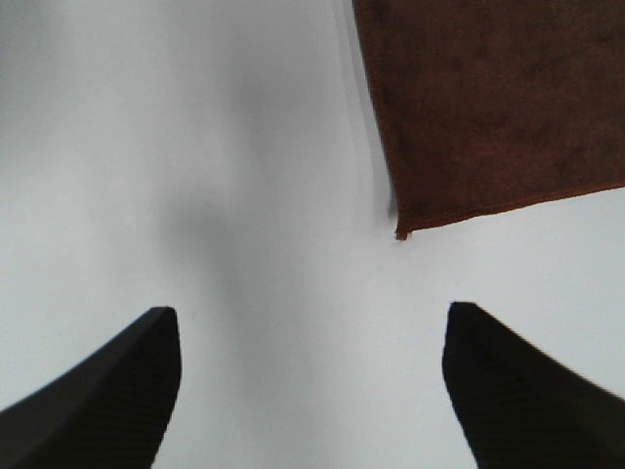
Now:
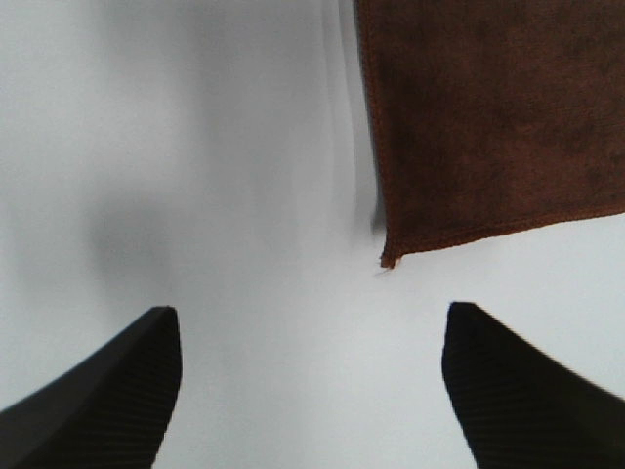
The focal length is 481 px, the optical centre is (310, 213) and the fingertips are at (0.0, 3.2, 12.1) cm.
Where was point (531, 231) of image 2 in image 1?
[516, 210]
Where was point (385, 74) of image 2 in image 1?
[388, 100]
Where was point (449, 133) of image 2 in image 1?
[440, 138]
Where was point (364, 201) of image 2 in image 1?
[381, 194]
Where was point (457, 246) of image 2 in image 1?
[455, 223]
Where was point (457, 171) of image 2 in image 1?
[450, 166]
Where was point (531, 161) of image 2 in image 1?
[507, 156]
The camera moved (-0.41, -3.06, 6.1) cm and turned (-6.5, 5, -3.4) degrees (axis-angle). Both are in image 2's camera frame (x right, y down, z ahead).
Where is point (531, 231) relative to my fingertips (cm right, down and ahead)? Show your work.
Match in image 1: (516, 210)
Lens distortion: small
Corrected for the turn = (516, 210) rotated by (6.5, -5, 3.4) degrees = (470, 167)
Shift in y = 167 - 231 = -64 px
Pixels from centre = 167 - 213 = -46 px
Depth = (focal length · move down - pixels from centre · move ahead) / shift = (481 · (-3.06) - (-46) · 6.1) / (-64) = (-1471.86 - (-280.6)) / (-64) = -1191.26 / (-64) = 18.6 cm
Right of the camera = (x - centre x) · depth / focal length = (531 - 310) · 18.6 / 481 = 8.5 cm
Down from the camera = (y - centre y) · depth / focal length = (231 - 213) · 18.6 / 481 = 0.7 cm
From the fingertips = (right, down, depth) - fingertips = (8.5, 0.7, 18.6) - (0.0, 3.2, 12.1) = (8.5, -2.5, 6.5) cm
If I closed now, would that point be between the fingertips? no
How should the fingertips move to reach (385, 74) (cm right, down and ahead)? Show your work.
Match in image 1: (388, 100)
Lens distortion: small
Corrected for the turn = (388, 100) rotated by (6.5, -5, 3.4) degrees = (356, 46)
Shift in x = 356 - 385 = -29 px
Pixels from centre = 356 - 310 = 46 px
Depth = (focal length · move right - pixels from centre · move ahead) / shift = (481 · (-0.41) - 46 · 6.1) / (-29) = (-197.21 - 280.6) / (-29) = -477.81 / (-29) = 16.5 cm
Right of the camera = (x - centre x) · depth / focal length = (385 - 310) · 16.5 / 481 = 2.6 cm
Down from the camera = (y - centre y) · depth / focal length = (74 - 213) · 16.5 / 481 = -4.8 cm
From the fingertips = (right, down, depth) - fingertips = (2.6, -4.8, 16.5) - (0.0, 3.2, 12.1) = (2.6, -8.0, 4.4) cm
If I closed now, would that point be between the fingertips? no
